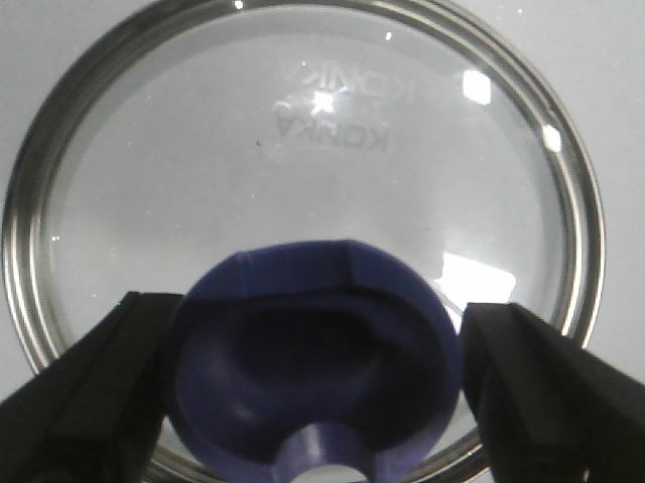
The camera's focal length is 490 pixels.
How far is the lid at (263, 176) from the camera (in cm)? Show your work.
Physical size ≈ 16.5 cm
Opposite edges: (10, 189), (587, 160)
Size in the image = √((587 - 10)² + (189 - 160)²) = 578 px
Distance = focal length × physical size / size in the image = 490 × 16.5 / 578 = 14.0 cm
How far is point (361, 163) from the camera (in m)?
0.15
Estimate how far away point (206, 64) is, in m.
0.14
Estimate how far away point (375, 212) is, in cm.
15.2
